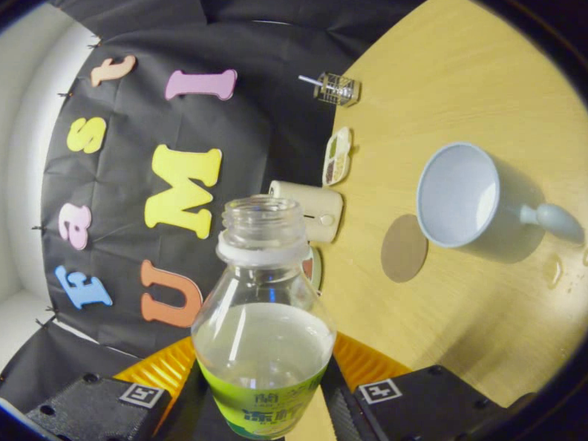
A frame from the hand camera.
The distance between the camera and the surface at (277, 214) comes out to 0.08 m.
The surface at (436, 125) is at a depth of 0.26 m.
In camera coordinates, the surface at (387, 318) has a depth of 0.29 m.
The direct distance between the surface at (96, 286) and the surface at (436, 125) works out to 1.33 m.
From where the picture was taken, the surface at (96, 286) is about 0.79 m away.
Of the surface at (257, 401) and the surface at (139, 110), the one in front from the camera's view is the surface at (257, 401).
